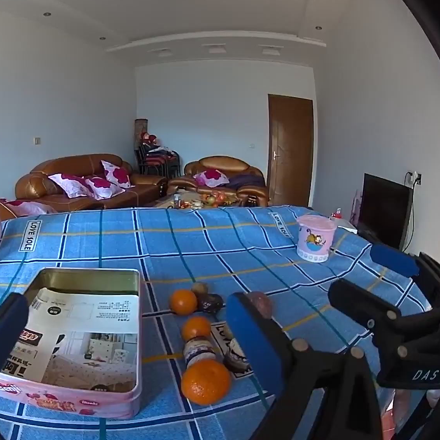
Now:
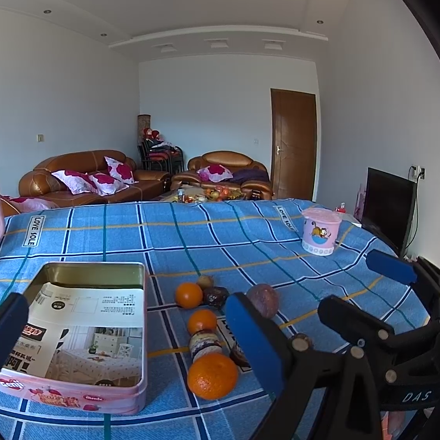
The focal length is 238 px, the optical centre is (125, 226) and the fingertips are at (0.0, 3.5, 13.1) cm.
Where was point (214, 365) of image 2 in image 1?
[208, 372]
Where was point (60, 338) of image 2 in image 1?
[56, 343]
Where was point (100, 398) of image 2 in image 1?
[96, 402]
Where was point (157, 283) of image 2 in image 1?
[152, 290]
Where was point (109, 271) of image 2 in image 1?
[104, 277]
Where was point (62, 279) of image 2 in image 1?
[59, 284]
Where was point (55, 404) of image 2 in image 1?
[52, 408]
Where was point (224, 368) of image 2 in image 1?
[217, 374]
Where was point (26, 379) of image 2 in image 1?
[23, 383]
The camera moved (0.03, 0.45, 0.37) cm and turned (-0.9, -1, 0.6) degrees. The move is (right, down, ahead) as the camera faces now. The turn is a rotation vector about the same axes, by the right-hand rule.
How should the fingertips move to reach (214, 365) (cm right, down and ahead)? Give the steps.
Same point in image 1: (208, 372)
Lens distortion: too large to triangulate
Depth by eye ≈ 16.8 cm
Right of the camera ≈ 7.6 cm
Down from the camera ≈ 11.9 cm
From the fingertips = (right, down, depth) − fingertips = (7.6, 11.9, 16.8) − (0.0, 3.5, 13.1) = (7.6, 8.4, 3.7) cm
Is that point where the fingertips would close? no
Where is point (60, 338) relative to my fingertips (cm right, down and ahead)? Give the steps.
Same point in image 1: (56, 343)
Lens distortion: too large to triangulate
Depth by eye ≈ 24.9 cm
Right of the camera ≈ -7.6 cm
Down from the camera ≈ 13.0 cm
From the fingertips = (right, down, depth) − fingertips = (-7.6, 13.0, 24.9) − (0.0, 3.5, 13.1) = (-7.6, 9.5, 11.8) cm
Is that point where the fingertips would close? no
